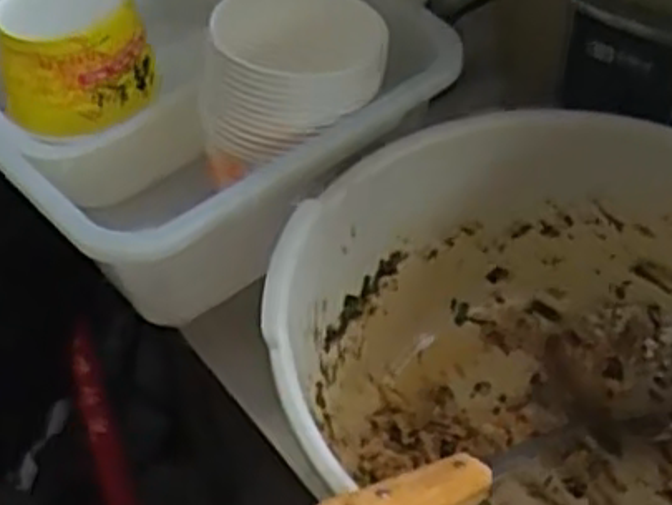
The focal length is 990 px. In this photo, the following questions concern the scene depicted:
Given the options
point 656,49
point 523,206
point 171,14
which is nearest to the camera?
point 656,49

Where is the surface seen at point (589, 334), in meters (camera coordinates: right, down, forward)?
(0.169, 0.054, 0.683)

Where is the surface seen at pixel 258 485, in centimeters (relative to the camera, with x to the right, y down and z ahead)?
(-11.7, 34.2, 147.7)

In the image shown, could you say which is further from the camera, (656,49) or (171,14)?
(171,14)

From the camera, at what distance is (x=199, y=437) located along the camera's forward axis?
1.52 m

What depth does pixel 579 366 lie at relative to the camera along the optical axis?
0.65m

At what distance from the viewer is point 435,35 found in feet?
2.27

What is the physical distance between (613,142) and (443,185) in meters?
0.11

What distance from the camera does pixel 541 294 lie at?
698 millimetres

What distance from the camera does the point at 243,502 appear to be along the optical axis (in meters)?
1.48

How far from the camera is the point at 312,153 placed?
63.0 centimetres

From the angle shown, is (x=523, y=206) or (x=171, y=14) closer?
(x=523, y=206)

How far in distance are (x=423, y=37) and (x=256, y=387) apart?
0.883 ft

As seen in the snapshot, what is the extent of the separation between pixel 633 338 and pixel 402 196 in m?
0.18

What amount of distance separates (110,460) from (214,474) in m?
0.37

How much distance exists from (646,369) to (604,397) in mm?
53

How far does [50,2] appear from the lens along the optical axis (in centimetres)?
73.3

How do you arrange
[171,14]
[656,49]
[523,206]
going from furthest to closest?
[171,14] → [523,206] → [656,49]

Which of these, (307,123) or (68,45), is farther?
(68,45)

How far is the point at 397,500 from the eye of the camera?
42.2cm

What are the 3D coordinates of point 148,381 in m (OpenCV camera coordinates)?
(-0.298, 0.202, 1.565)

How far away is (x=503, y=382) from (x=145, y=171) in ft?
0.94

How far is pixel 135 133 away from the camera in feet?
2.27
